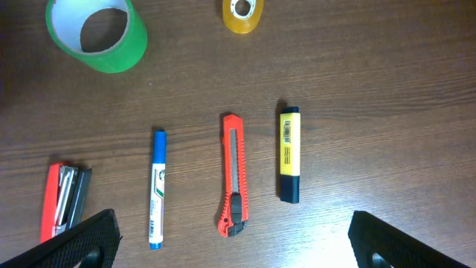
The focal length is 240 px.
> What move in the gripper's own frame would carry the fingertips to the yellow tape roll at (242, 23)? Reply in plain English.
To land the fingertips on the yellow tape roll at (242, 23), translate the gripper 1 centimetre to the right, 7 centimetres up and 26 centimetres forward.
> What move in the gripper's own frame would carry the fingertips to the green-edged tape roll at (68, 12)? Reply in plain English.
To land the fingertips on the green-edged tape roll at (68, 12), translate the gripper 19 centimetres to the left, 8 centimetres up and 23 centimetres forward.
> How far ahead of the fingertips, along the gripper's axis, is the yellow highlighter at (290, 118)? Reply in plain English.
Looking down the gripper's axis, the fingertips are behind the yellow highlighter at (290, 118) by 20 centimetres.
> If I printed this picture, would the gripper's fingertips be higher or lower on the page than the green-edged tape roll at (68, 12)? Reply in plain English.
In the picture, the gripper's fingertips appear lower than the green-edged tape roll at (68, 12).
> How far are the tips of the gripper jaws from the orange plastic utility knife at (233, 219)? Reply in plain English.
Distance from the fingertips to the orange plastic utility knife at (233, 219): 21 centimetres.
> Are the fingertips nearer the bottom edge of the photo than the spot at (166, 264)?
No.
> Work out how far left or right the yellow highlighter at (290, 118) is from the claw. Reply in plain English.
The off-center distance of the yellow highlighter at (290, 118) from the gripper centerline is 6 centimetres to the right.
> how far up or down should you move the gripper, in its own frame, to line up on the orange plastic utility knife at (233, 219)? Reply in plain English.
The up/down move of the end effector in its own frame that lines it up with the orange plastic utility knife at (233, 219) is 14 centimetres down.
